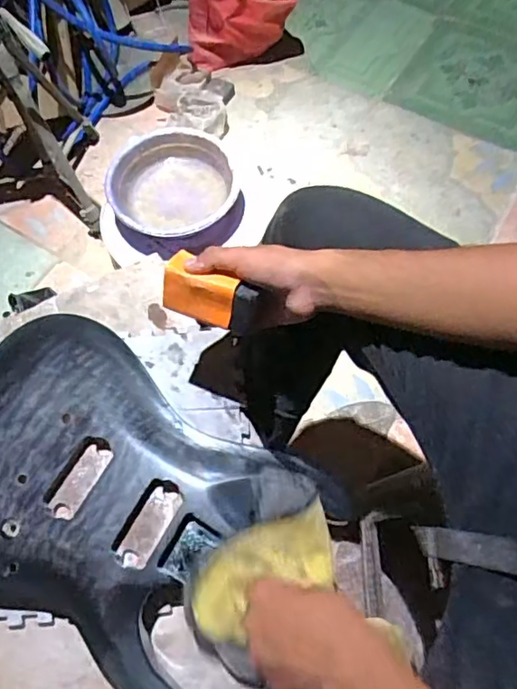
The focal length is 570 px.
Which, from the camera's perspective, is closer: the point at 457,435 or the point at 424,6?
the point at 457,435

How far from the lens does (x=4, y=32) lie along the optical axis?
0.906 metres

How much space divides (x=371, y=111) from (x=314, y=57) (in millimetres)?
232

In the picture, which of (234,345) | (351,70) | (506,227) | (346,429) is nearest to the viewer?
(234,345)

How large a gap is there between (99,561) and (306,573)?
195mm

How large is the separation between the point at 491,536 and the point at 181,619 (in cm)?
31.6

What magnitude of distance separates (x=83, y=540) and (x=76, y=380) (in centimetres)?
16.5

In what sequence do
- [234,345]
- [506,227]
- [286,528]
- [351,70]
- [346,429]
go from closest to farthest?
[286,528], [234,345], [346,429], [506,227], [351,70]

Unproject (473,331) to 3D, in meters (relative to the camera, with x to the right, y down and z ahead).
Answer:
(0.172, -0.012, 0.468)

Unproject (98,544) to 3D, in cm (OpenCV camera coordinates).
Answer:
(-15.5, 19.2, 55.8)

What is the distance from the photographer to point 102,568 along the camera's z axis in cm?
54.9

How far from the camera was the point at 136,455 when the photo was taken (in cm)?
59.4

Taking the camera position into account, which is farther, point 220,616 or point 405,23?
point 405,23

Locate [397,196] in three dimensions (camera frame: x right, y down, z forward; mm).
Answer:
(314, -337, 1280)

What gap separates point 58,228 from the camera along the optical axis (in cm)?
124.3

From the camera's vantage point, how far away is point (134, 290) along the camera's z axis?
28.95 inches

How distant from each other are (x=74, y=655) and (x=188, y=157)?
684 millimetres

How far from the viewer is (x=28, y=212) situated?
4.151 ft

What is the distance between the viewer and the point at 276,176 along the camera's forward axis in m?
1.292

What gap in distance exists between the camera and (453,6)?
5.006ft

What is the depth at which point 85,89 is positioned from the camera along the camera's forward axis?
4.440ft

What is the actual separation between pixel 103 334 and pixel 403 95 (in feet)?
3.744

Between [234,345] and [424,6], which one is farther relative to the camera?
[424,6]
